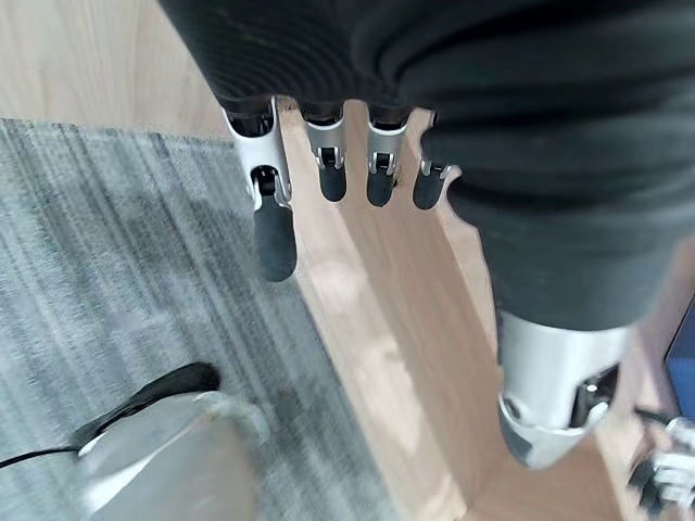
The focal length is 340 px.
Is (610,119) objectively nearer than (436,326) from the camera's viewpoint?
Yes

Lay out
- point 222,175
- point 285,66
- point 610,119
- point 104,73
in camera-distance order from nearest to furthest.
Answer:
point 610,119 < point 285,66 < point 104,73 < point 222,175

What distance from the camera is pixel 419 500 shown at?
60.1 cm

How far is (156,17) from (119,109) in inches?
6.62

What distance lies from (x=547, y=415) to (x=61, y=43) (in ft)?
1.584

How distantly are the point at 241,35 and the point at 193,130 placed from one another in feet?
1.794

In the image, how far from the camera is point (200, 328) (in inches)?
20.50

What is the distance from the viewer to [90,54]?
1.138 ft

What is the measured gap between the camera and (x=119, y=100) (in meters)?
0.428

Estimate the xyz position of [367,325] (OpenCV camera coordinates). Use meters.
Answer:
(0.023, 0.079, 0.603)

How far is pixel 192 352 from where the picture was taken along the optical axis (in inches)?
20.08

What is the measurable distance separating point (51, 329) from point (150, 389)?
13.9 cm

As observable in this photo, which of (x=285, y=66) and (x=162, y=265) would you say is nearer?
(x=285, y=66)

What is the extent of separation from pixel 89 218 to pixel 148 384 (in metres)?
0.240

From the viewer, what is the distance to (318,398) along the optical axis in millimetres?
606

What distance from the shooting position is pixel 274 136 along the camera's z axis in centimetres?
11.1

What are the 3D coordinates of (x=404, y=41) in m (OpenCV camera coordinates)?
(0.008, -0.037, 0.053)

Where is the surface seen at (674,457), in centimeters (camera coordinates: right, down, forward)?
(25.2, 14.0, 26.8)

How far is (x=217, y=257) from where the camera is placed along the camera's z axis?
21.67 inches

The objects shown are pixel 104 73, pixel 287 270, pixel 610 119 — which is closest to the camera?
pixel 610 119

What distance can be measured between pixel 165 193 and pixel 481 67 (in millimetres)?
575

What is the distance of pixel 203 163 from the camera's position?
562 millimetres
